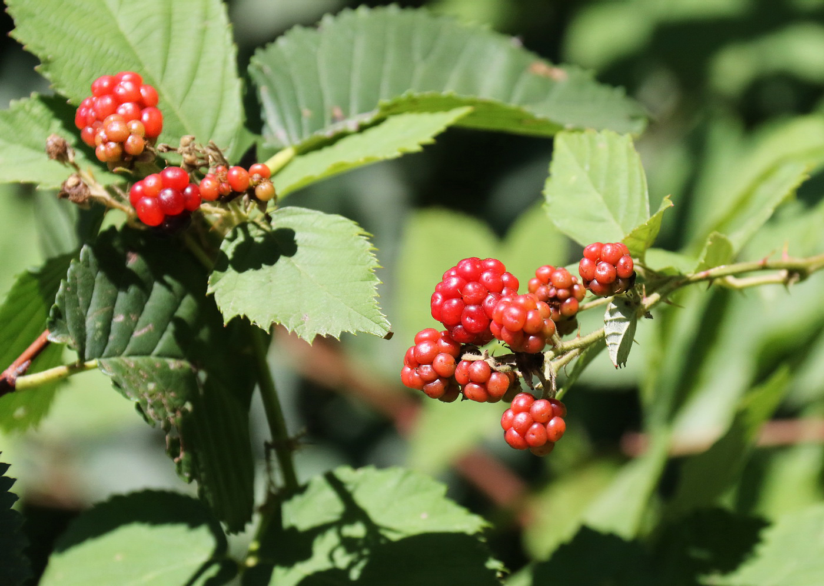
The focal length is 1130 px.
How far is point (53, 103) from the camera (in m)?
0.210
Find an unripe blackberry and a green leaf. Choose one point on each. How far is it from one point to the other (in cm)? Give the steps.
Unripe blackberry: pixel (119, 117), depth ≈ 18.6 cm
Green leaf: pixel (421, 79), depth ≈ 25.1 cm
Gap across the image ≈ 5.3 cm
Depth gap = 25.1 - 18.6 = 6.5 cm
Distance = sqrt(gap across the image^2 + depth gap^2) = sqrt(5.3^2 + 6.5^2) = 8.4 cm
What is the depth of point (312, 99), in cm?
23.7
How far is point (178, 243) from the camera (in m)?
0.207
